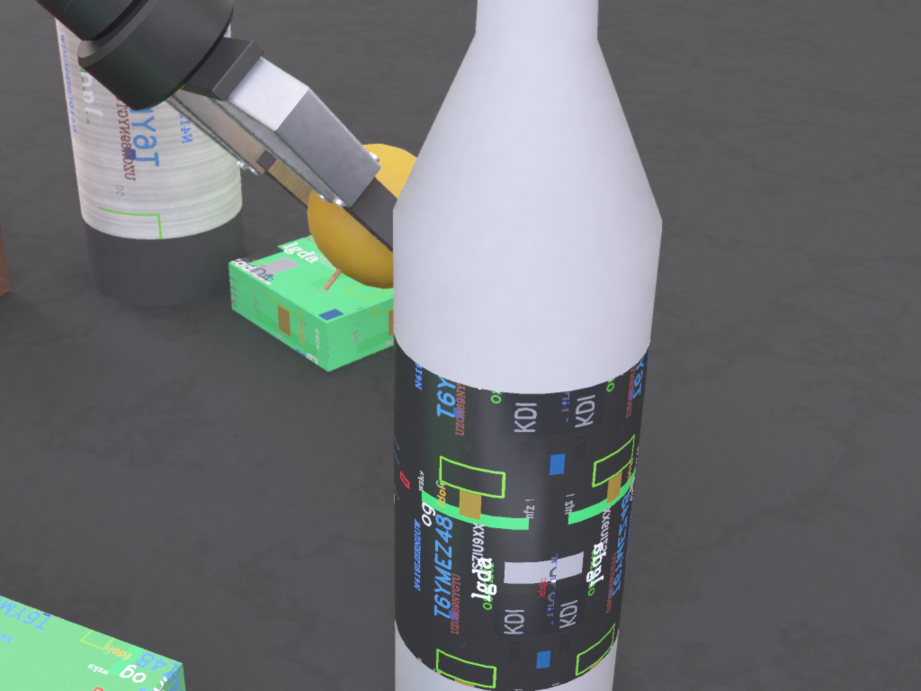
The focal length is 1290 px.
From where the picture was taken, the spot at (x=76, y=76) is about 65 cm away.
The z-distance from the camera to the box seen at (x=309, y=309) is 64 cm.
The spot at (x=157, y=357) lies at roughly 66 cm from the camera.
